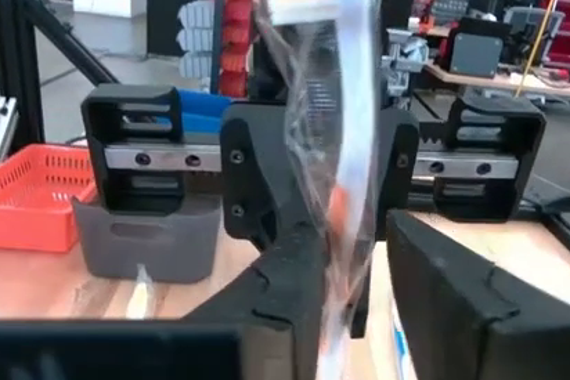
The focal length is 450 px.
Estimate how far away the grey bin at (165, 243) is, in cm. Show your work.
True size: about 12.3 cm
Edges: (80, 239), (216, 239)
Apparent size = 216 - 80 = 136 px
Depth = focal length * true size / apparent size = 450 * 12.3 / 136 = 40.7 cm
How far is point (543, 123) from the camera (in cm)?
17.9
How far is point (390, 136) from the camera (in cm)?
16.7
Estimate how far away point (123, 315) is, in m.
0.39
